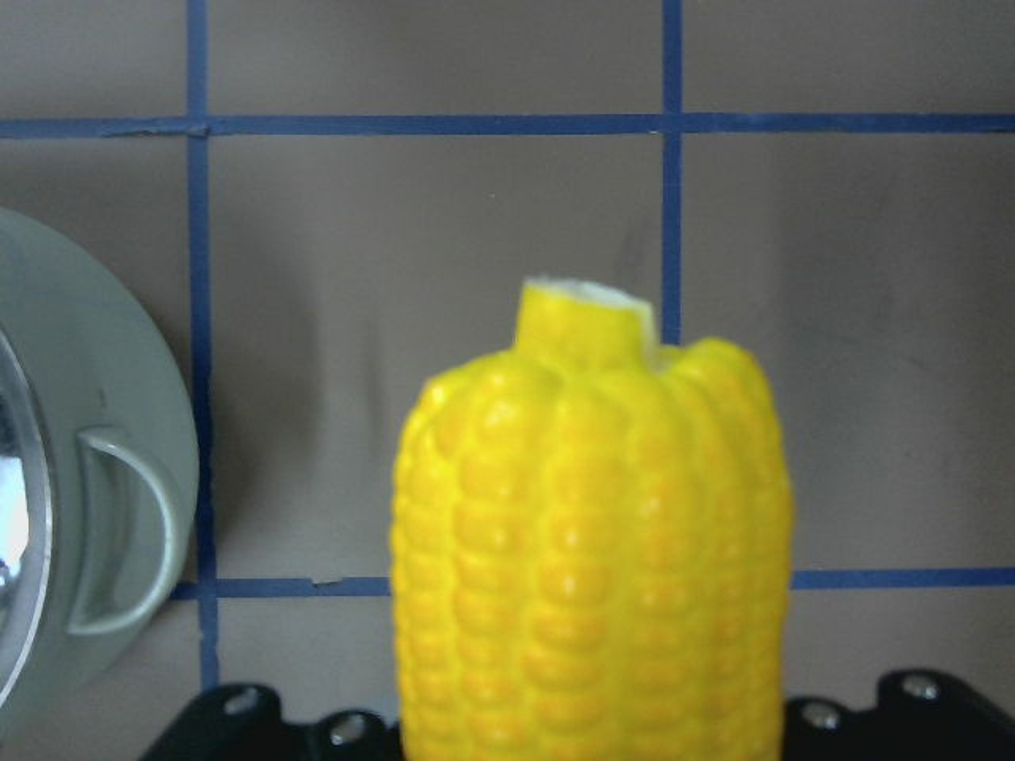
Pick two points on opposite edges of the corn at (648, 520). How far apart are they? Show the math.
Actual size ≈ 6.3 cm
Edge pixels: (392, 520), (792, 520)
Size in the image = 792 − 392 = 400 px
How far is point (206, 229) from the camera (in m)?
0.37
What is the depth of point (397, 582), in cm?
11.6
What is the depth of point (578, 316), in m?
0.11
